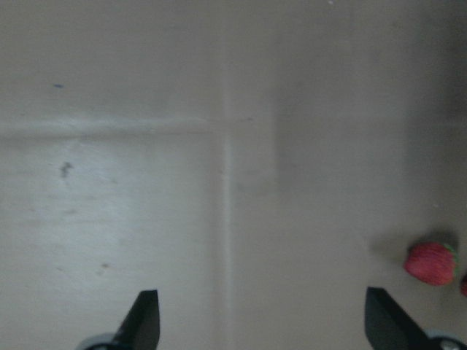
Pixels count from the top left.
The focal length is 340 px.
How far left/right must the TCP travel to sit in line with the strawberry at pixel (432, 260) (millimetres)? 135 mm right, approximately.
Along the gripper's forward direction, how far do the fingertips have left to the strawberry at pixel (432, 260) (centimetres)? 9.3 cm.
